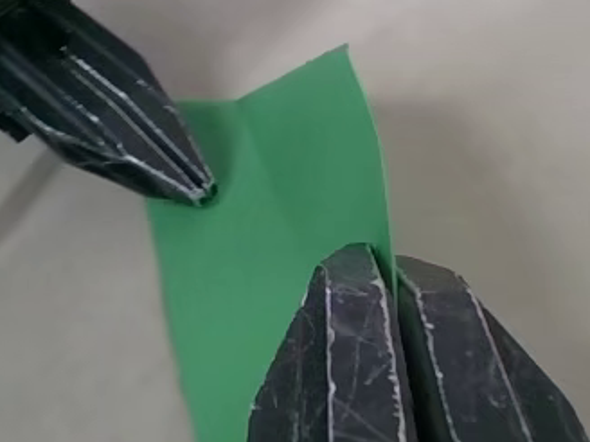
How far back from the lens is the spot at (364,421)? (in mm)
62 mm.
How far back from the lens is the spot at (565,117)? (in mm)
141 mm.
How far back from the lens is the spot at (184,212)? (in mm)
172 mm.
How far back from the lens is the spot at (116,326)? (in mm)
169 mm.
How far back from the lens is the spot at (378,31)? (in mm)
180 mm.
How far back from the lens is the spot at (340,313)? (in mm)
74 mm.
